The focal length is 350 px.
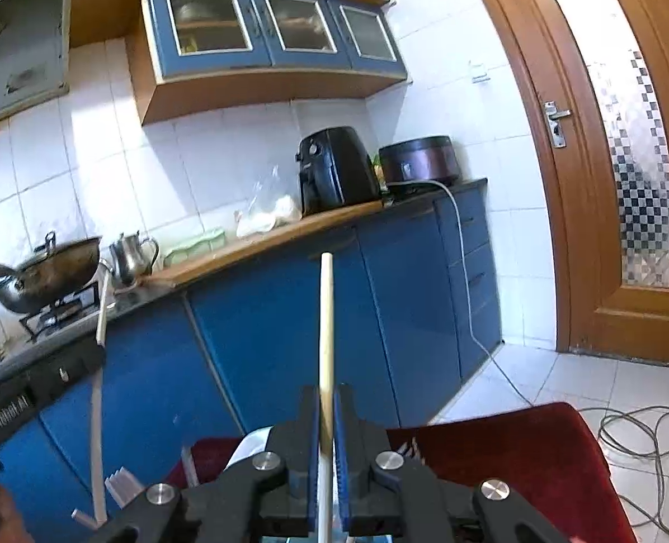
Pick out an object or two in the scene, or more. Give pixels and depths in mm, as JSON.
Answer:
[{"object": "red cloth", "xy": [534, 456], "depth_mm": 284}, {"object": "chopstick", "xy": [326, 322], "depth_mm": 134}]

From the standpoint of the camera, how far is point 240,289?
695 millimetres

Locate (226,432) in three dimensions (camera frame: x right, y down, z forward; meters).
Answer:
(-0.237, 0.349, 0.663)

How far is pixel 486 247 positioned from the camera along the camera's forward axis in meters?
1.366

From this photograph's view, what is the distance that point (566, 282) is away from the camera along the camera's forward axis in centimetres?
118.1

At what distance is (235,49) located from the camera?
0.871 metres

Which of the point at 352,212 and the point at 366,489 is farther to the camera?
the point at 352,212

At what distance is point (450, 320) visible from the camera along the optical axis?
119.2 cm

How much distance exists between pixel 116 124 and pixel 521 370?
6.022ft

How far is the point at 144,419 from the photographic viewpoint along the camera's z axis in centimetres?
55.2

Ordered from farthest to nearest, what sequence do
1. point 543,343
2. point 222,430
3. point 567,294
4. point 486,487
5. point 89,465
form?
1. point 543,343
2. point 567,294
3. point 222,430
4. point 89,465
5. point 486,487

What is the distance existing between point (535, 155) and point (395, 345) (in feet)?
3.050

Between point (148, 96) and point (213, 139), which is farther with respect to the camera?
point (213, 139)

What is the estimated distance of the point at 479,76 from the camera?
3.828 ft

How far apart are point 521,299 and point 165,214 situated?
1483 mm

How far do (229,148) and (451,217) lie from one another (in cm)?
85.6

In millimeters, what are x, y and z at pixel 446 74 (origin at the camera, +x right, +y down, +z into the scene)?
(488, -871, 1265)

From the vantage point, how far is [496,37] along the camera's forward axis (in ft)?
3.378
